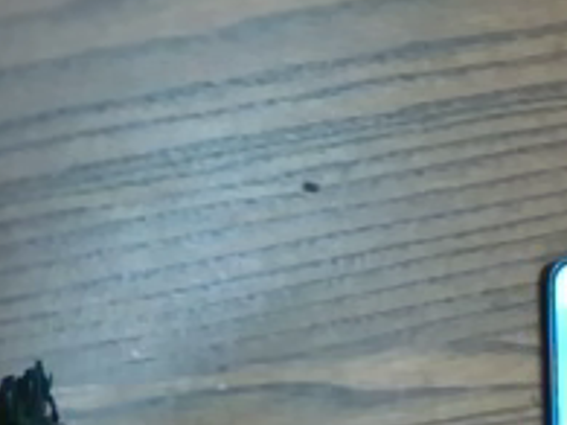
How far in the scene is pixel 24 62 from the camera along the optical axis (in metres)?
0.28

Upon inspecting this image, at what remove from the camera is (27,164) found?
282 millimetres

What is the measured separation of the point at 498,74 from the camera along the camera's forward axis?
321 mm

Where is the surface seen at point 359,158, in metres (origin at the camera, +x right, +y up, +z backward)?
(0.025, 0.017, -0.305)

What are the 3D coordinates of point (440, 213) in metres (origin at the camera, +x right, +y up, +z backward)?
(0.052, -0.001, -0.310)

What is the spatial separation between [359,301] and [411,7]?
0.326 ft

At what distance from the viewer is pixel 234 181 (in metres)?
0.29

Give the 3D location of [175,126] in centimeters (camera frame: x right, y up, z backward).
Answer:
(-3.0, 2.6, -29.3)

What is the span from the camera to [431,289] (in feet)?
1.00

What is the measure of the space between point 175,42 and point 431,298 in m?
0.11

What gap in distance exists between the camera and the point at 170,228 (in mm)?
289

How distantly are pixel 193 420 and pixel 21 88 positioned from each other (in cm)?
10.4

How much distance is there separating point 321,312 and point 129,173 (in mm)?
69

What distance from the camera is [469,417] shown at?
0.30 m

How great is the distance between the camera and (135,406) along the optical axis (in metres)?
0.28

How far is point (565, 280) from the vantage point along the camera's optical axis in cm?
31.1

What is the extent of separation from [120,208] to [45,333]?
0.125ft
